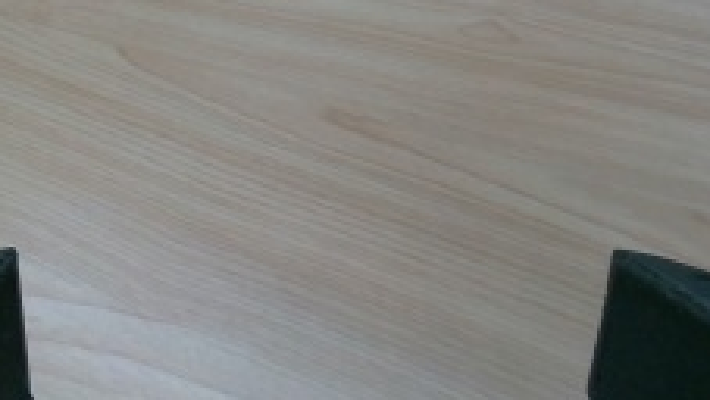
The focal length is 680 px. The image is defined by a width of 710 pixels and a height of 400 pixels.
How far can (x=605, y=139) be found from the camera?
23.2 centimetres

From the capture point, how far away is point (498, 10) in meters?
0.27

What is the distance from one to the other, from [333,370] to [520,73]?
12.7 centimetres

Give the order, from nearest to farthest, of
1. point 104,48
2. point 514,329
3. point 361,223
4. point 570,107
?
point 514,329, point 361,223, point 570,107, point 104,48

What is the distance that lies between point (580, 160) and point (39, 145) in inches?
7.27

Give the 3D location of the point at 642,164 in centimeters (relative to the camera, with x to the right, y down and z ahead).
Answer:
(8.7, -1.1, 22.6)

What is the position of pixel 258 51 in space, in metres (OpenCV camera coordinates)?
(-0.037, -0.056, 0.259)

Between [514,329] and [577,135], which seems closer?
[514,329]

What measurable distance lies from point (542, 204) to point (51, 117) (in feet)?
0.57

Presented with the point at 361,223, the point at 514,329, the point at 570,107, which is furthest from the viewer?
the point at 570,107

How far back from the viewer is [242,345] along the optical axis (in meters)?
0.19

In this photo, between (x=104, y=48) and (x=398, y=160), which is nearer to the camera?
(x=398, y=160)

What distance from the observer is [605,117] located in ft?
0.78

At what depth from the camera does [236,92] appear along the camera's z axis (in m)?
0.25

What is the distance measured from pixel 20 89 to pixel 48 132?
2.9 cm

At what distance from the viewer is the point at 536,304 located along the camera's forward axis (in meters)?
0.20

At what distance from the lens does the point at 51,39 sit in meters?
0.27

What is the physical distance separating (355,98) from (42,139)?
115 millimetres

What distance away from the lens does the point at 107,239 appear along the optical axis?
212 mm

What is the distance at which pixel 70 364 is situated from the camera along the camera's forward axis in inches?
7.35

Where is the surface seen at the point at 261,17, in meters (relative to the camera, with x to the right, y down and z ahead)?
(-0.038, -0.072, 0.271)

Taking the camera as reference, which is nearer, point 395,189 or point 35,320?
point 35,320

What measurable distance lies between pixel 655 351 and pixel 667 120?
0.17 metres
